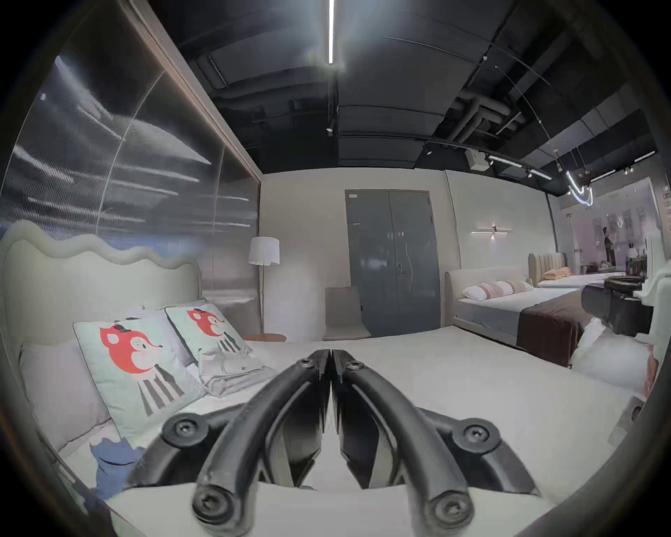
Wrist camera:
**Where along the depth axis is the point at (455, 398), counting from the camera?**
0.485 m

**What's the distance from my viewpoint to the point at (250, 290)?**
2.488 m

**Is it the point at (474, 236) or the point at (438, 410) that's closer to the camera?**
the point at (438, 410)

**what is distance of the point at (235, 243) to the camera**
2.175 m

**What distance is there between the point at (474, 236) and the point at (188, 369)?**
4.026 m

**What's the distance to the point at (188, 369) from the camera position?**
0.728 m

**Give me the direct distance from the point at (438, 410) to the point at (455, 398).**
0.095 m

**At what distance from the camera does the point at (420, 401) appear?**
0.517 m

